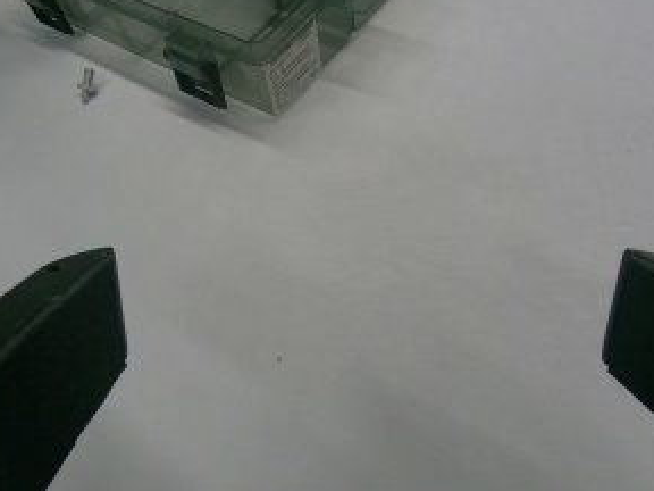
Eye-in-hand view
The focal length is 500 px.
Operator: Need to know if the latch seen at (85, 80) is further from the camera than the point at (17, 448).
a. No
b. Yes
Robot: b
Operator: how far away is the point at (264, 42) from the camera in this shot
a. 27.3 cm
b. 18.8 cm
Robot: b
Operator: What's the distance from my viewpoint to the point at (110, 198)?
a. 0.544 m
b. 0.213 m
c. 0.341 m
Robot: b
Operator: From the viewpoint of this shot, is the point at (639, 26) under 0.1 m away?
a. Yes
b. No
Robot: b
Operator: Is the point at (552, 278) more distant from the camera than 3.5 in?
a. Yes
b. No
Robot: a
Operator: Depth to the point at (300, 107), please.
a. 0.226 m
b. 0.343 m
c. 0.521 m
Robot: a
